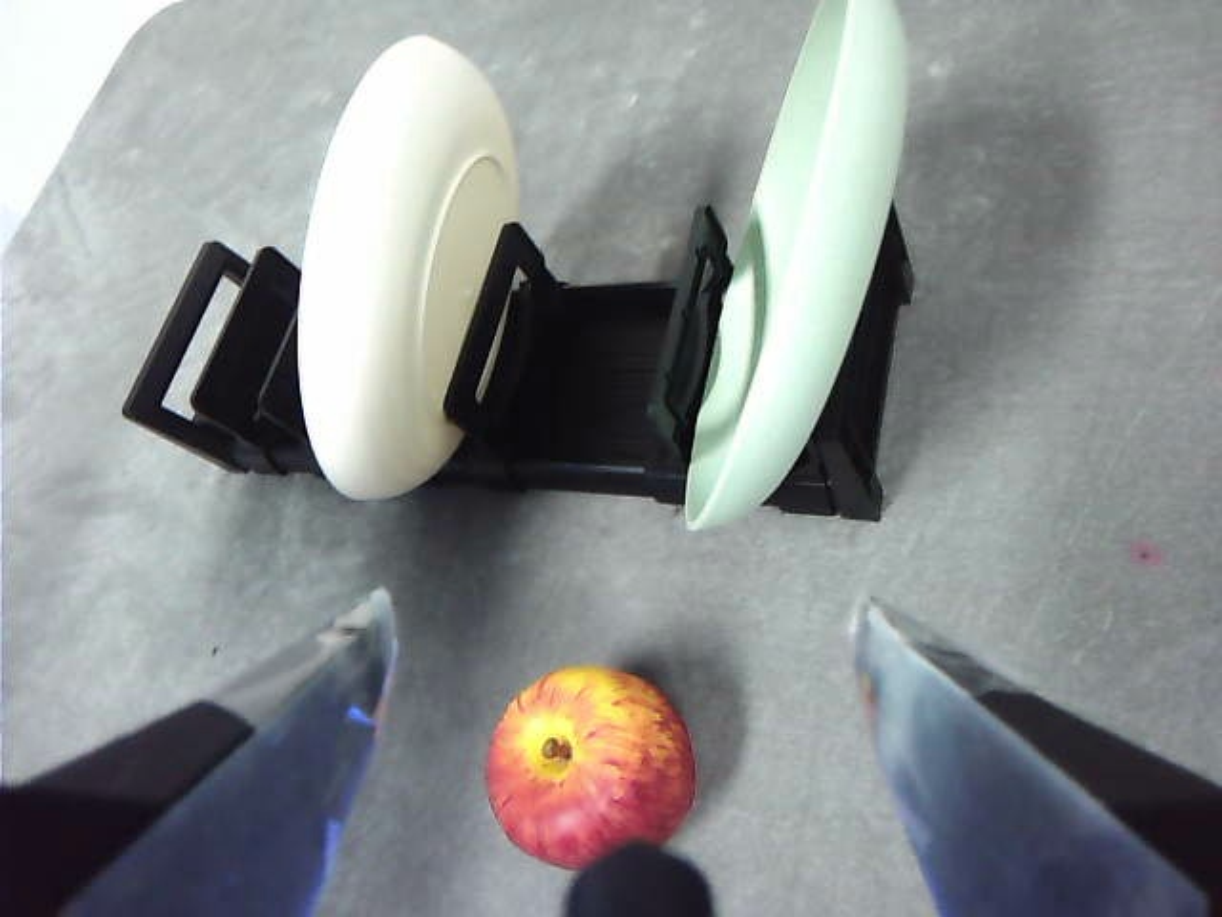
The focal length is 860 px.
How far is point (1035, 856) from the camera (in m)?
0.086
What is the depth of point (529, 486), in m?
0.430
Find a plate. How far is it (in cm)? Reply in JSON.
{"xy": [417, 182], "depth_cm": 30.5}
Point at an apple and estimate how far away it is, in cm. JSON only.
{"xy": [592, 763], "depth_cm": 29.2}
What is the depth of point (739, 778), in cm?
33.4
